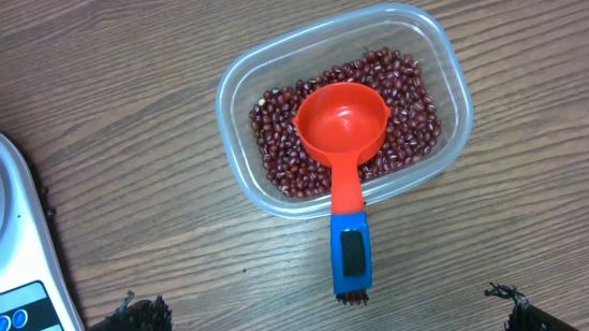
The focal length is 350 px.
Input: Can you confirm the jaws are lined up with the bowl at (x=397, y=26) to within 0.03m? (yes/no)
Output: No.
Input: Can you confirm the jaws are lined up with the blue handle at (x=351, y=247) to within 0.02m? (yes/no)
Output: No.
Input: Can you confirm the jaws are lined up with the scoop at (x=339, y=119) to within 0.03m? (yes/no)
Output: Yes.
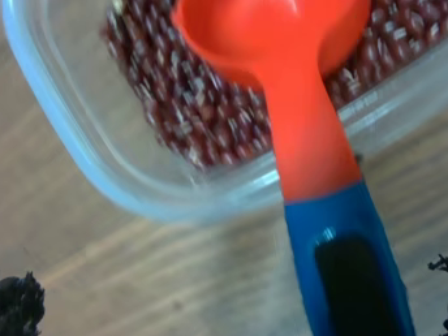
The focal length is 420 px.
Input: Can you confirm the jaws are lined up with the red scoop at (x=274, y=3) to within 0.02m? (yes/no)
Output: No.
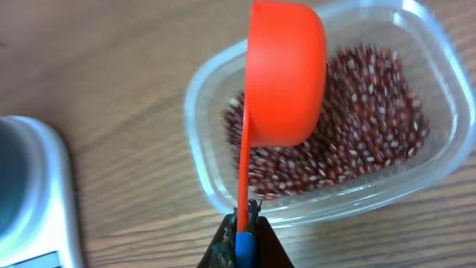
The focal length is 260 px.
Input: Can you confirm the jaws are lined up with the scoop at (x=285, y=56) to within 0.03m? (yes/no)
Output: No.
